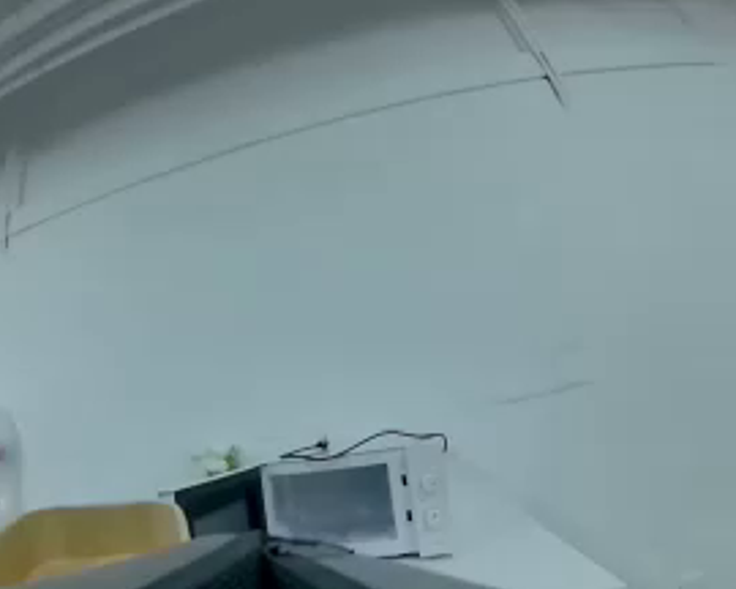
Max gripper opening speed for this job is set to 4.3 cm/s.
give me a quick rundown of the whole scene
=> Mostly a plain pale wall with a few thin dark lines on it, seen at a tilt. Along the bottom there's a white microwave with a black cable on top, a dark box-like unit beside it, a small green and white item and a yellowish-tan object. Dark gripper parts show at the bottom edge.
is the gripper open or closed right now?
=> It looks closed, since the two dark jaws at the bottom edge appear to meet in the middle.
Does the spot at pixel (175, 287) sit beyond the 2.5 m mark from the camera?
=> no
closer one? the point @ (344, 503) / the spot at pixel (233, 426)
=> the point @ (344, 503)
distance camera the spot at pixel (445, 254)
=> 1.47 m
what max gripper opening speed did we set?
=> The max gripper opening speed is set to 4.3 cm/s.
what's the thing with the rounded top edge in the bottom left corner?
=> It's a yellowish-tan object with a rounded top edge, possibly a chair back, but I can't tell for sure.
